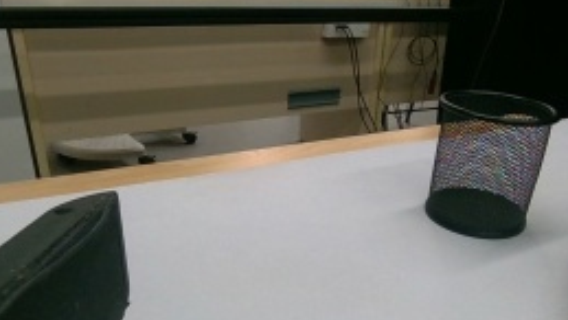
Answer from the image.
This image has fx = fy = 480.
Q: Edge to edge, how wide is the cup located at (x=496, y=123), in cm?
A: 7.8 centimeters.
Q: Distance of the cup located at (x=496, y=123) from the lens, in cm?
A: 33.7 centimeters.
